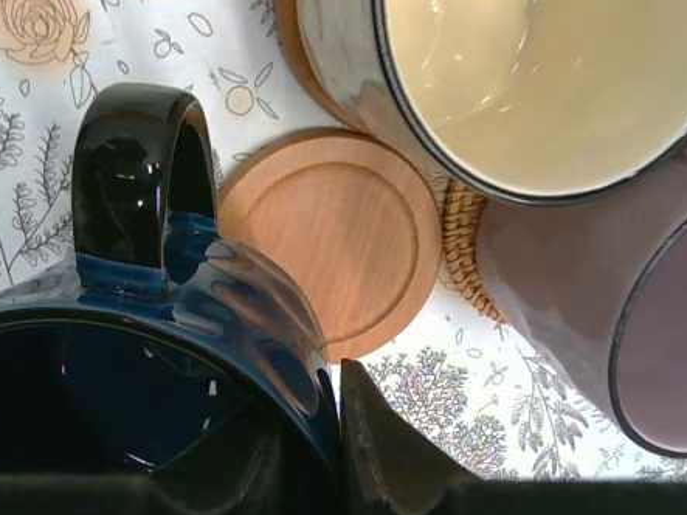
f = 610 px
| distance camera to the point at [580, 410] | 30 cm |
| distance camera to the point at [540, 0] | 20 cm |
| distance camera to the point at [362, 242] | 23 cm |
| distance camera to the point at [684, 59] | 14 cm |
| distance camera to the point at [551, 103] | 18 cm |
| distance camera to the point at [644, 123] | 14 cm |
